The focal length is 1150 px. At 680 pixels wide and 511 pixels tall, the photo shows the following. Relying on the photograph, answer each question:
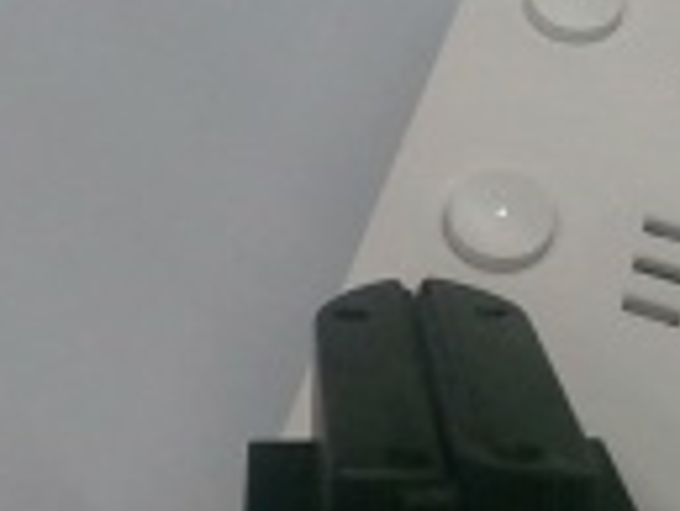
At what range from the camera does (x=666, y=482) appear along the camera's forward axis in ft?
0.451

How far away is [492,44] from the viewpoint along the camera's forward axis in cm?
17.4

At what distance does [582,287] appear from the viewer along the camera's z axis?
152 millimetres

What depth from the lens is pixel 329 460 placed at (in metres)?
0.078

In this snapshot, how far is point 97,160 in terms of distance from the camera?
0.200 m

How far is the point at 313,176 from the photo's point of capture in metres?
0.200

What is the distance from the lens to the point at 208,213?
0.195 metres

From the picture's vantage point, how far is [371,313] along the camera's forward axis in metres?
0.107

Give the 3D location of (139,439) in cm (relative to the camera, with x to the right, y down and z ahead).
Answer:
(-3.1, 2.8, 17.3)

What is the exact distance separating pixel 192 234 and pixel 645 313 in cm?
7.8

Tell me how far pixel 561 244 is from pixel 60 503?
81mm

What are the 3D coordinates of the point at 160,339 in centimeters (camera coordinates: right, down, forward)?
(-2.9, 1.4, 18.2)

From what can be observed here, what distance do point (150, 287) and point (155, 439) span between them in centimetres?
2.7

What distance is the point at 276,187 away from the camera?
199 mm

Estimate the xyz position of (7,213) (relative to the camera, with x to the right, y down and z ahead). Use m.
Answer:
(-0.057, -0.007, 0.194)

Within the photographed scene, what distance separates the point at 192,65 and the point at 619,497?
0.486 ft
